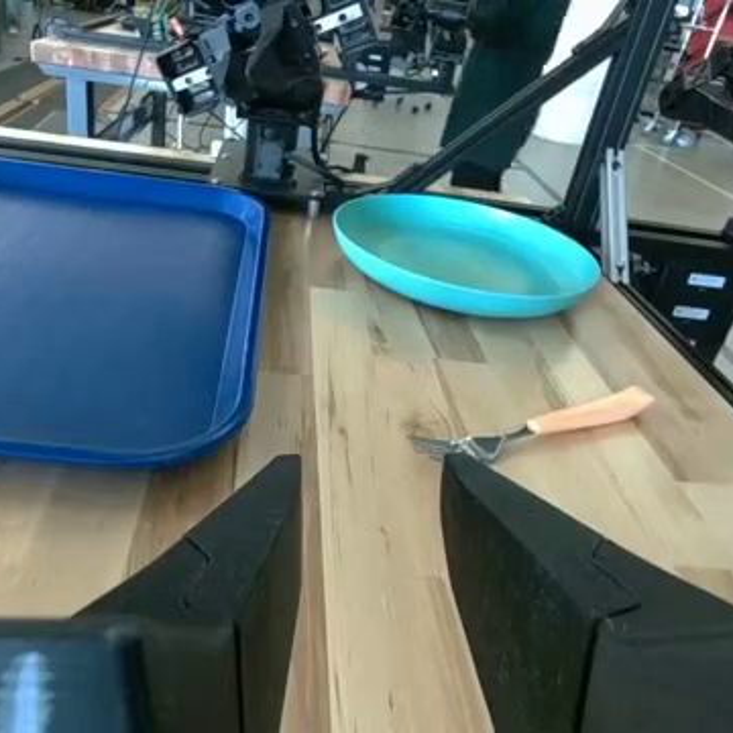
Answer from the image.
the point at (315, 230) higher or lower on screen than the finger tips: Higher.
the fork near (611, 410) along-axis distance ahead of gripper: 31.4 cm.
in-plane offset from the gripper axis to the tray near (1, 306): Left by 23.6 cm, down by 5.9 cm.
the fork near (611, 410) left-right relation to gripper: Right.
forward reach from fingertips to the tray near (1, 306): 35.2 cm.
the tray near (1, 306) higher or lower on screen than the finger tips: Higher.
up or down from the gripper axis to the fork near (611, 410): Down.
